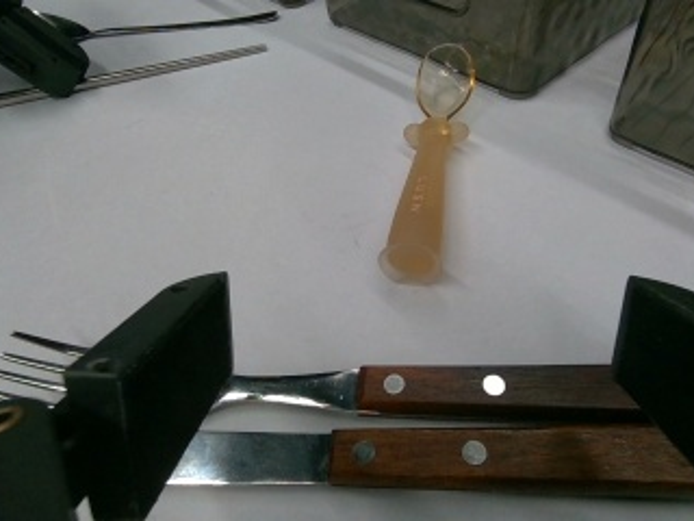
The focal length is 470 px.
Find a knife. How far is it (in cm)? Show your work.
Position in the image: (575, 461)
Edge pixels: (440, 489), (441, 431)
Size in the image = √((441 - 440)² + (489 - 431)²) = 58 px
Real size ≈ 1.3 cm
Distance = focal length × real size / size in the image = 470 × 1.3 / 58 = 10.5 cm
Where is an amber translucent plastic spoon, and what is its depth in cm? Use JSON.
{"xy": [410, 255], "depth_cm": 15.5}
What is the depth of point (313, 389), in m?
0.135
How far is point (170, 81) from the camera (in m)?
0.270
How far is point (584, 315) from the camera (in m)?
0.145
